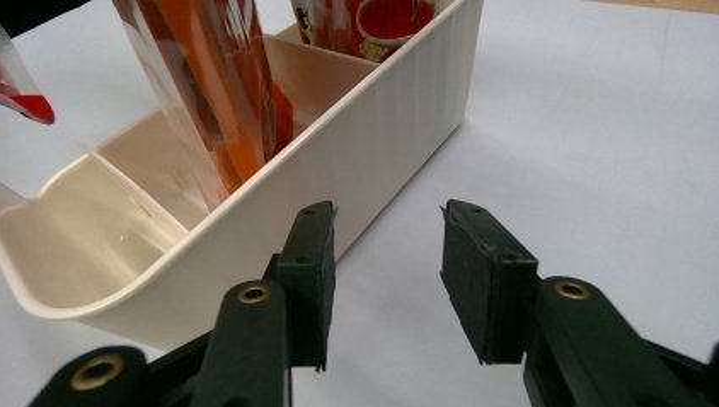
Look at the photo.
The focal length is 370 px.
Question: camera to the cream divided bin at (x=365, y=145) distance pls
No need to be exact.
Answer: 0.15 m

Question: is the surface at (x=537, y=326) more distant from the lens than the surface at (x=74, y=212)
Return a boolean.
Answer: false

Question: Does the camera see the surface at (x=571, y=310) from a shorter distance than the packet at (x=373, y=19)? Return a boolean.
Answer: true

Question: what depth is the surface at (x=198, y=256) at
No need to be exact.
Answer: 0.10 m

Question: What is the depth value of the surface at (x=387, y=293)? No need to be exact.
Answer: 0.18 m

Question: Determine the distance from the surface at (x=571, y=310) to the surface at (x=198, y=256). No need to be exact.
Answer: 0.09 m

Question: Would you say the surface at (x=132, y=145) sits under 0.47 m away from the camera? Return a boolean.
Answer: true

